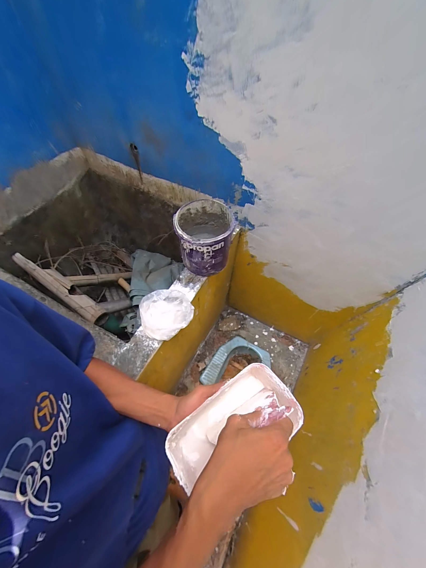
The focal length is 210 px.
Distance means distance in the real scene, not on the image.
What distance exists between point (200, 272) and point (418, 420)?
2.218 feet

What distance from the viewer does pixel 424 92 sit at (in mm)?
455

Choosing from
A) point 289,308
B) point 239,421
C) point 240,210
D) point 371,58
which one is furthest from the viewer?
point 289,308

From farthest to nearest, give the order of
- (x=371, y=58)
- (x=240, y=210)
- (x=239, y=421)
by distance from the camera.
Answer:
1. (x=240, y=210)
2. (x=371, y=58)
3. (x=239, y=421)

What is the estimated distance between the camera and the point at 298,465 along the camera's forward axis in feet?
2.38

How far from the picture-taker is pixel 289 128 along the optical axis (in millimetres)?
584

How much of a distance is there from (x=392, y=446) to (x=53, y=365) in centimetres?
69.0

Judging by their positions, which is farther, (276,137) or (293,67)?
(276,137)

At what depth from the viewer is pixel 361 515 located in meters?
0.43

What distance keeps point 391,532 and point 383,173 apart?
0.79m

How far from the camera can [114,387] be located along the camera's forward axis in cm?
36.0

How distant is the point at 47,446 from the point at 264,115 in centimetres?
77.9

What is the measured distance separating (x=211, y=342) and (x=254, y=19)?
127.9 centimetres

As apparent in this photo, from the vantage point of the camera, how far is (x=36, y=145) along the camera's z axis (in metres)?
0.93

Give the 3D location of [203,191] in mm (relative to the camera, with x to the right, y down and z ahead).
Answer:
(-37, -364, 893)

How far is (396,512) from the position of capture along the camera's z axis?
371 mm

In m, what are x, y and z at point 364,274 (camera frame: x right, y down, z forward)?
(0.540, -0.025, 0.764)

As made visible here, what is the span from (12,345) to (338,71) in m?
0.73

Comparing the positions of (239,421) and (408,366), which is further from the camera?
(408,366)

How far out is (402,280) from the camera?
716 mm

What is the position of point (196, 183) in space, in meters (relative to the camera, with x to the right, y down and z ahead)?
(-0.068, -0.406, 0.920)

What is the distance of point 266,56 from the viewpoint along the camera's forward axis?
51.1 centimetres

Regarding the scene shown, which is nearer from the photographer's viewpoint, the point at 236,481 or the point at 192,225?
the point at 236,481
